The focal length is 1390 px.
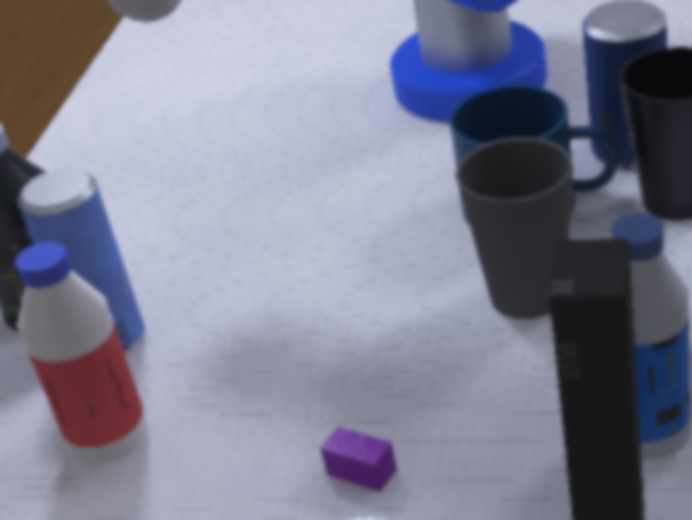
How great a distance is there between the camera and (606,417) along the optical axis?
0.70m

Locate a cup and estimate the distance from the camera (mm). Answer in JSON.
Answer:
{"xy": [678, 126], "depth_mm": 990}

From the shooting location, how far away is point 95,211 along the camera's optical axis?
3.190ft

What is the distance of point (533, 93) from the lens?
1086mm

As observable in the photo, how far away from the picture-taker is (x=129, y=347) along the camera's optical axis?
1030 millimetres

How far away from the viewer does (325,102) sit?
1.29 m

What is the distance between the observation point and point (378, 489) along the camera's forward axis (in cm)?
87.0

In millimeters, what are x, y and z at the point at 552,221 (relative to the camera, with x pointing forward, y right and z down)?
(932, 139, -26)

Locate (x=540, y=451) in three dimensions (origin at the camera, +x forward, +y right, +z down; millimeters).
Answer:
(875, 123, 122)

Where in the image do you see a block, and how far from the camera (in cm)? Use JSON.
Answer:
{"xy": [359, 458], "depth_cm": 86.4}

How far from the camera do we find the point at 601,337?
2.191 ft

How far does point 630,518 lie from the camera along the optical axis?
0.74 m
